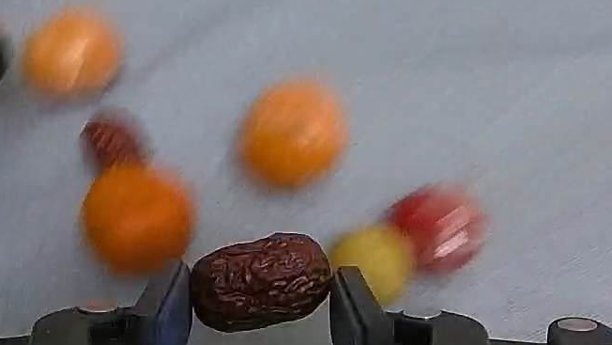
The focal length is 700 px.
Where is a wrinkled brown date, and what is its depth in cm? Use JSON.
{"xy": [261, 280], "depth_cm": 13.7}
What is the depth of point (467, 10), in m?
0.320
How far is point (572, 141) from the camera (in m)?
0.267
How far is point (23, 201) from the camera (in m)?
0.251
